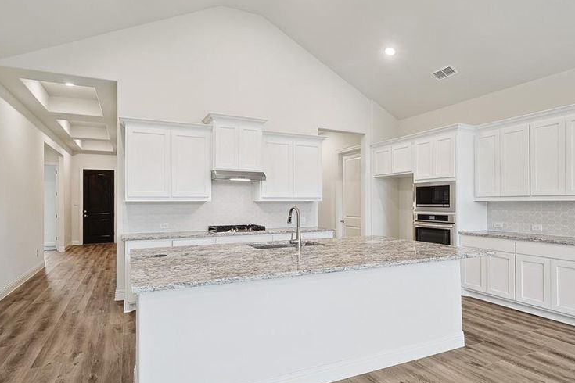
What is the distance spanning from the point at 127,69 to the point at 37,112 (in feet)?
8.09

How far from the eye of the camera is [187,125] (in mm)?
4420

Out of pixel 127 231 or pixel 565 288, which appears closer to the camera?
pixel 565 288

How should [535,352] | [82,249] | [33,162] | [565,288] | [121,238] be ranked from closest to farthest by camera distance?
[535,352]
[565,288]
[121,238]
[33,162]
[82,249]

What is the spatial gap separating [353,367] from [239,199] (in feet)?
10.3

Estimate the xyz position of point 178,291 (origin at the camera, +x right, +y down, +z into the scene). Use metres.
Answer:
(-0.62, 0.57, 1.98)

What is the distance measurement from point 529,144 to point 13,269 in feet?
22.6

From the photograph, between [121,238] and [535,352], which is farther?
[121,238]

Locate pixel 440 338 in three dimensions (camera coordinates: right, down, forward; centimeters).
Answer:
(126, 121, 289)

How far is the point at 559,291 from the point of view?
3.59 m

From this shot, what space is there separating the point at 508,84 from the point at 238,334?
15.2 ft

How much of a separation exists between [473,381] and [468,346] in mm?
627

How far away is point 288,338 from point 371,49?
4.31 m

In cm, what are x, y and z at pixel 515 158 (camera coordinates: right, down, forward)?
(273, -40, 428)

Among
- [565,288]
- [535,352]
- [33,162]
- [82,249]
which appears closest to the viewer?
[535,352]

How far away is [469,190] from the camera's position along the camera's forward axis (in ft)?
15.5

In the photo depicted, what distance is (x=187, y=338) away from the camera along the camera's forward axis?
1977 millimetres

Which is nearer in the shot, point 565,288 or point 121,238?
point 565,288

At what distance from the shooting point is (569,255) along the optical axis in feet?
11.5

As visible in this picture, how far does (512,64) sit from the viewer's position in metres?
4.33

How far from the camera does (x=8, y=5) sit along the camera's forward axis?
307 cm

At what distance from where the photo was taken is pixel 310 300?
235 cm

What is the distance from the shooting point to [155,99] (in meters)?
4.66
